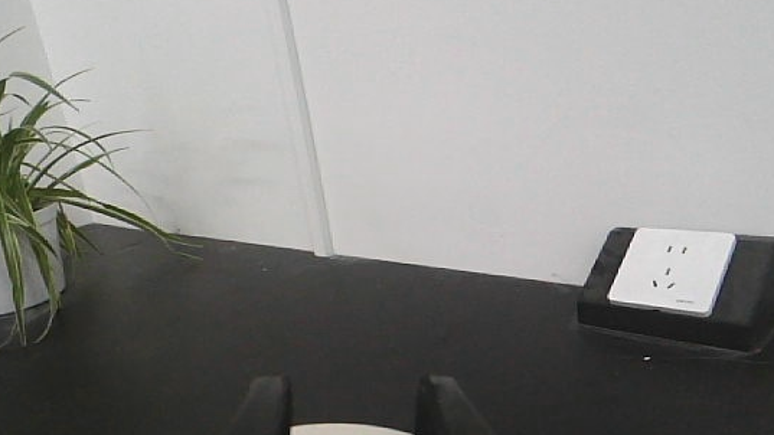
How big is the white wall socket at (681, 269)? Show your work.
Physical size ≈ 8.5 cm
Edges: (622, 261), (723, 276)
Apparent size = √((723 - 622)² + (276 - 261)²) = 102 px
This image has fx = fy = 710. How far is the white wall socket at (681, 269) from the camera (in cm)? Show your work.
Depth = focal length × physical size / apparent size = 710 × 8.5 / 102 = 59.2 cm
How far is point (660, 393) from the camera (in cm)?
53.0
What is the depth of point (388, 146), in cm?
88.8
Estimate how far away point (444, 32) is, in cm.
77.2
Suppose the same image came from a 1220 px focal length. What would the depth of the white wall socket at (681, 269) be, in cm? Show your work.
Depth = focal length × physical size / apparent size = 1220 × 8.5 / 102 = 101.7 cm
